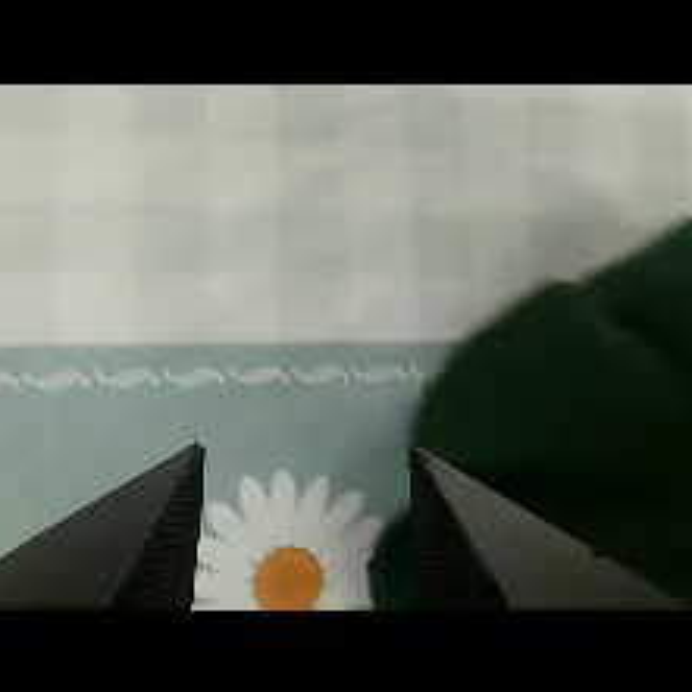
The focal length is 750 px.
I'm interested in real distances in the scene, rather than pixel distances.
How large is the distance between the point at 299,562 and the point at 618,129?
1.101 feet

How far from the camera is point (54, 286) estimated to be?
1.262 feet

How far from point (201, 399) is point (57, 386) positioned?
0.073 metres

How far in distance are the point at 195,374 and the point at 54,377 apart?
2.79 inches

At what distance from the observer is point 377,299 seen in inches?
16.95

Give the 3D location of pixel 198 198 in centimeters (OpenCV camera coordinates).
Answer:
(-8.1, -8.1, 41.2)

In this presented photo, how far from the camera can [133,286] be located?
0.395m

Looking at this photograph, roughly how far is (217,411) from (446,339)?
0.138 m

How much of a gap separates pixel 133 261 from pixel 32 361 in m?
0.073

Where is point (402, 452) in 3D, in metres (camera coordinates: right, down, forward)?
(0.031, 0.060, 0.421)

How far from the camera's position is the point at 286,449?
404 millimetres

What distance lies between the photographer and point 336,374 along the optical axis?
418 mm

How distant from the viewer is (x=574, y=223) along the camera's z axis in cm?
47.2

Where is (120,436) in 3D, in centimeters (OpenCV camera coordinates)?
(-11.6, 4.7, 38.1)

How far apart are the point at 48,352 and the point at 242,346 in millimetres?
100

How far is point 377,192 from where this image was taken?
1.445 ft

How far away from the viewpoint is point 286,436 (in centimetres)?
40.5

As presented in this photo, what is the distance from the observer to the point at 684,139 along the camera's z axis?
1.648 ft
